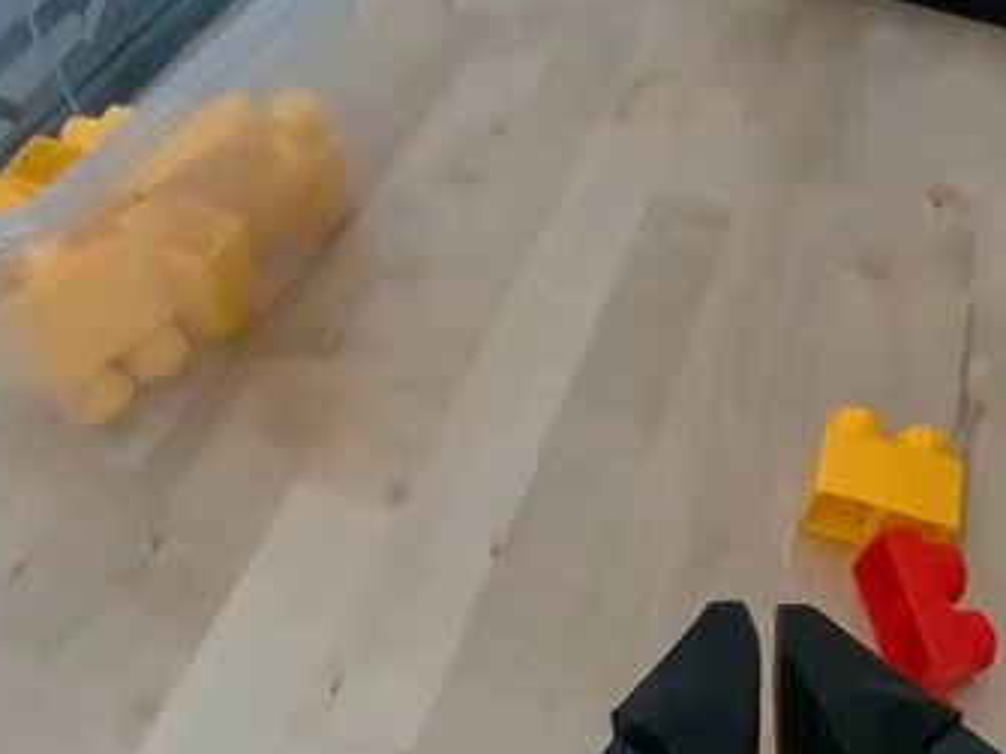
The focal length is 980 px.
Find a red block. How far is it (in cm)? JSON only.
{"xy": [938, 644], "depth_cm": 38.2}
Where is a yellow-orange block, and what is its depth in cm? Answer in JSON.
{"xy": [890, 482], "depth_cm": 42.4}
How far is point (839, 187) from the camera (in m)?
0.586
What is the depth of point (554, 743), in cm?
37.5
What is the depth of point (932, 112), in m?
0.644
